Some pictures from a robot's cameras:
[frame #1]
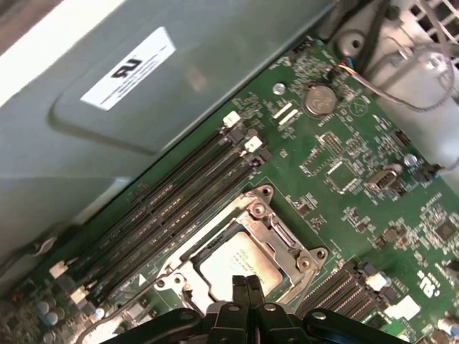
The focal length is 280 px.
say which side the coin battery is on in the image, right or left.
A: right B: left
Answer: A
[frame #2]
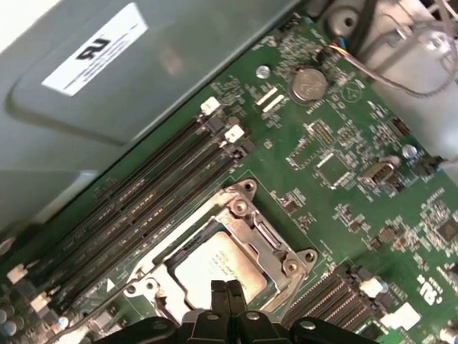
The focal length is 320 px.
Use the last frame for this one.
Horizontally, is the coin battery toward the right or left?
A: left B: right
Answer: B
